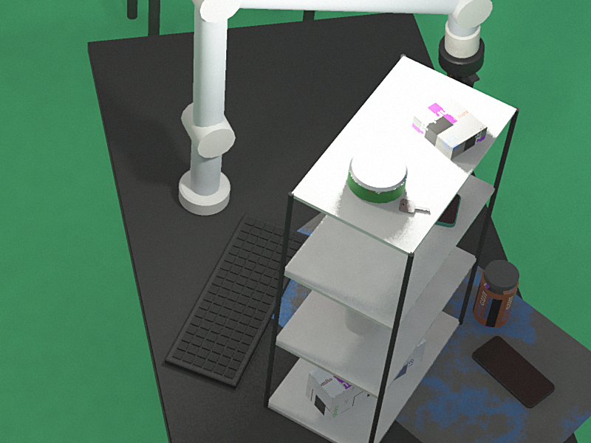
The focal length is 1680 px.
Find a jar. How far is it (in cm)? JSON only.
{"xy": [496, 294], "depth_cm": 287.3}
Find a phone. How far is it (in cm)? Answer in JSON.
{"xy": [513, 371], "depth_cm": 288.6}
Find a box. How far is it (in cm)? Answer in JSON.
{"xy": [449, 127], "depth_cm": 246.2}
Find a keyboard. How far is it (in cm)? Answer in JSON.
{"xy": [235, 303], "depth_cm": 292.4}
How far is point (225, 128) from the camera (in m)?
2.910
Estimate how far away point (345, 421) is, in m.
2.795
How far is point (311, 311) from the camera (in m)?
2.711
